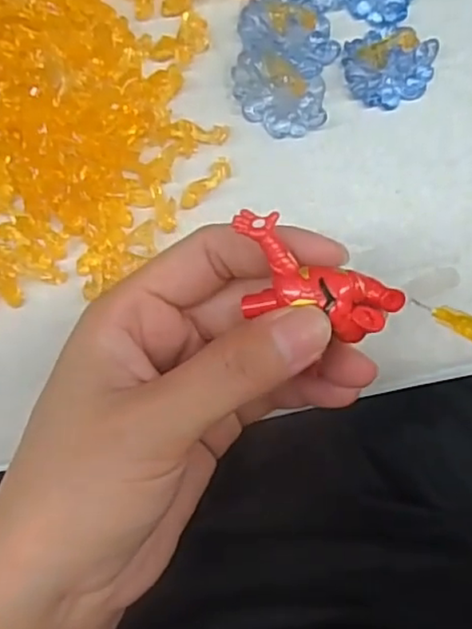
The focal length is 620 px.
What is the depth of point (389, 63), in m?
0.23
